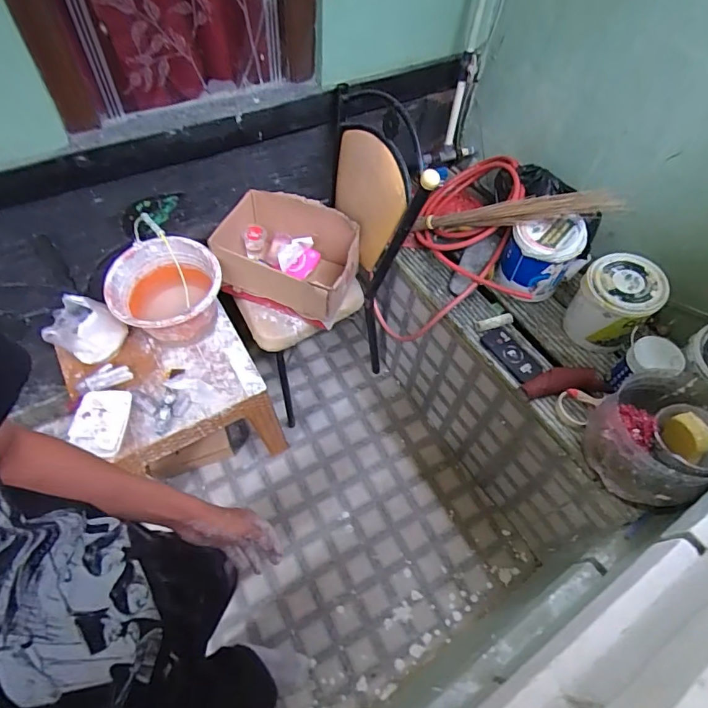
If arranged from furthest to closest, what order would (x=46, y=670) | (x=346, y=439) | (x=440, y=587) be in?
(x=346, y=439) → (x=440, y=587) → (x=46, y=670)

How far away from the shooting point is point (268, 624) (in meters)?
1.315

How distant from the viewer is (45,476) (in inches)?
19.28

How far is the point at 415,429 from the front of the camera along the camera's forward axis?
167.3cm

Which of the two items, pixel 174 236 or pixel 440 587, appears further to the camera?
pixel 440 587

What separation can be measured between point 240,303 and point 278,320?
12.1 cm

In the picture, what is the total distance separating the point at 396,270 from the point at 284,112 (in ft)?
1.713

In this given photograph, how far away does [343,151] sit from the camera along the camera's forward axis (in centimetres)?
122.0

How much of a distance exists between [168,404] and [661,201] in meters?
1.293

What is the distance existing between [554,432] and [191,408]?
2.995ft

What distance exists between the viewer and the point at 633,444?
89.4 cm

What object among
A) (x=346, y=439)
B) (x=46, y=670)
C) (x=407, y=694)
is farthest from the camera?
(x=346, y=439)

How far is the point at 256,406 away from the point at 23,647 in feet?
3.024

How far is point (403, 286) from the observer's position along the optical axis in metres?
1.389

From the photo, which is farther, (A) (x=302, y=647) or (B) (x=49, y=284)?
(A) (x=302, y=647)

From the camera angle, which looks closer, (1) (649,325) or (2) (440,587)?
(1) (649,325)

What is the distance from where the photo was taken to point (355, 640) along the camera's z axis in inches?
51.25

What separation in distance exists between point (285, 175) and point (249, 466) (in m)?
0.948

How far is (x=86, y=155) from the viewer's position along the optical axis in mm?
922

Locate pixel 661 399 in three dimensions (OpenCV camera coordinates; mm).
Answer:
(696, 103, 1020)

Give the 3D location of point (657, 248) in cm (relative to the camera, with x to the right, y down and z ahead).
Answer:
(74.7, -26.0, 111.1)

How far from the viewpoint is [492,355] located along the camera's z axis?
1215 mm

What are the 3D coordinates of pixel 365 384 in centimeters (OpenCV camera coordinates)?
(4.5, 12.1, 178.0)
